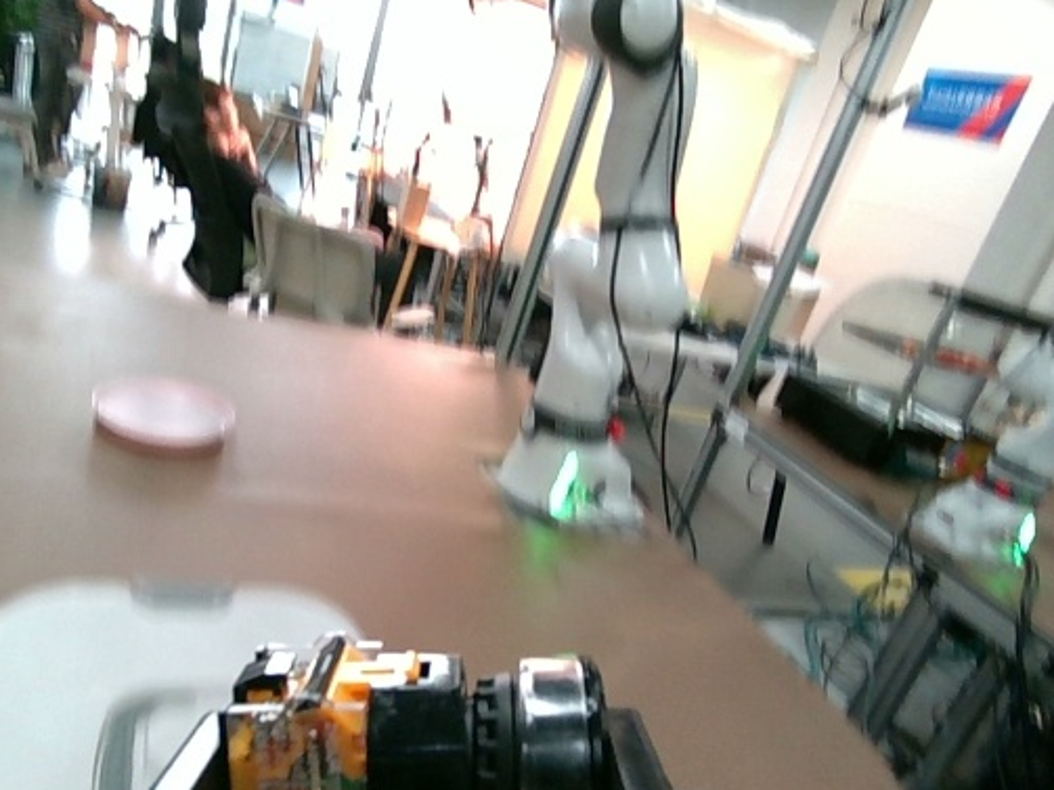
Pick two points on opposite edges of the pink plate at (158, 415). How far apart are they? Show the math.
Real size ≈ 17.9 cm
Edges: (95, 415), (233, 415)
Apparent size = 233 − 95 = 138 px
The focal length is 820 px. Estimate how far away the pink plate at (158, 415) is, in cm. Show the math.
Depth = focal length × real size ÷ apparent size = 820 × 17.9 ÷ 138 = 106.4 cm
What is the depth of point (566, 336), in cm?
114.0
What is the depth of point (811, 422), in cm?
207.0
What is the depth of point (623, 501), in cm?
117.0
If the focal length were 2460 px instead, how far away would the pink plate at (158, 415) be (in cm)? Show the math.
Depth = focal length × real size ÷ apparent size = 2460 × 17.9 ÷ 138 = 319.1 cm
